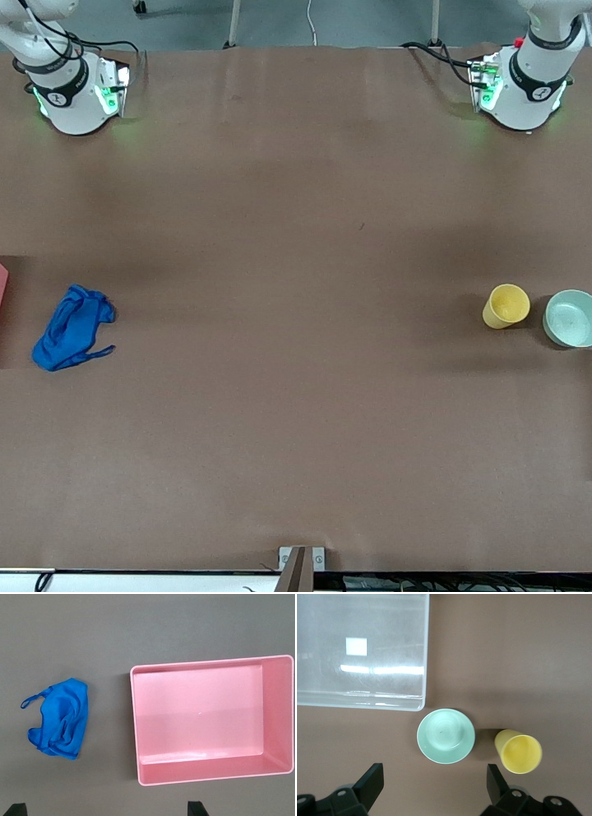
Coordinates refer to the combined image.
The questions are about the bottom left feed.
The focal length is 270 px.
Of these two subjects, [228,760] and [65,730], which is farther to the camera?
[228,760]

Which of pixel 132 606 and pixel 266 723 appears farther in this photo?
pixel 266 723

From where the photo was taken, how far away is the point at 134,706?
0.577 m

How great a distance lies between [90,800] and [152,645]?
0.400 meters

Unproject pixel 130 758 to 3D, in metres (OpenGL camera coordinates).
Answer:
(-0.043, -0.128, -0.647)

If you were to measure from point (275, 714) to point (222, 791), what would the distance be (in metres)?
0.223

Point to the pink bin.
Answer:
(141,750)

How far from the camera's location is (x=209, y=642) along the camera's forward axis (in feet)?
2.065

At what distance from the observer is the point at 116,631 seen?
0.607 meters

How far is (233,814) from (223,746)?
7.07 inches

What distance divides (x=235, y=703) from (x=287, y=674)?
0.124m

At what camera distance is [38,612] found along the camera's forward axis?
0.585m

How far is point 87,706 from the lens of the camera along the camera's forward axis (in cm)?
61.2

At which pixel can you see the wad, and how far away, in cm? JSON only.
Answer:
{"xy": [59, 729], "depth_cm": 59.2}

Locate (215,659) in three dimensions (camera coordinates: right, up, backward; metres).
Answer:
(0.154, 0.105, -0.636)

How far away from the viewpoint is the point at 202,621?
622 mm

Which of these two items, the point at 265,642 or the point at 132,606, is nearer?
the point at 132,606

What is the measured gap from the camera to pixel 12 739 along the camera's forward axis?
615 millimetres

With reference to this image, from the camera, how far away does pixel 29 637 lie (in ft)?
1.937
